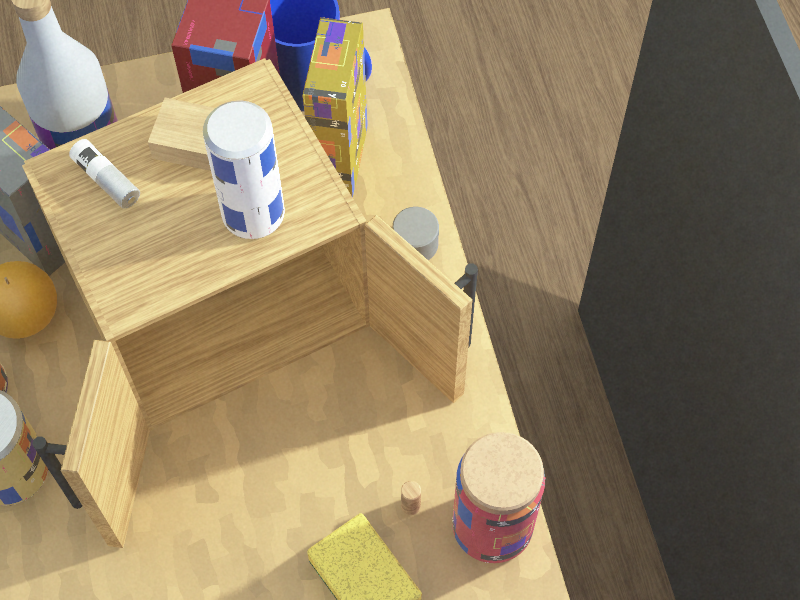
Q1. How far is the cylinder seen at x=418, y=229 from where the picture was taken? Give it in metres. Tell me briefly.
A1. Roughly 1.40 metres.

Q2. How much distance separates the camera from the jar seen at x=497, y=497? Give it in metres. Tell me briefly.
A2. Its depth is about 1.17 metres.

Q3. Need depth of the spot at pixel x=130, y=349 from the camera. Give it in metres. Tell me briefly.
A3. Somewhere near 1.38 metres.

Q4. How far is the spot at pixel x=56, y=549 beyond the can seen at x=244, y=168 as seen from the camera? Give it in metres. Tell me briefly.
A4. The spot at pixel x=56, y=549 is 0.19 metres farther back.

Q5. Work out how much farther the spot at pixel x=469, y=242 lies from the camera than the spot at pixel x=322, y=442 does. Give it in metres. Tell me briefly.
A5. About 1.16 metres.

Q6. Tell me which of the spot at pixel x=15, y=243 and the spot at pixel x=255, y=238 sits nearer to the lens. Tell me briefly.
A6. It's the spot at pixel x=255, y=238.

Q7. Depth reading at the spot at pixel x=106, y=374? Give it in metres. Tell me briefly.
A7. 1.17 metres or so.

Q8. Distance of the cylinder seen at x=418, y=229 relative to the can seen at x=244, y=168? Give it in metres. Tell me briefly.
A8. They're about 0.33 metres apart.

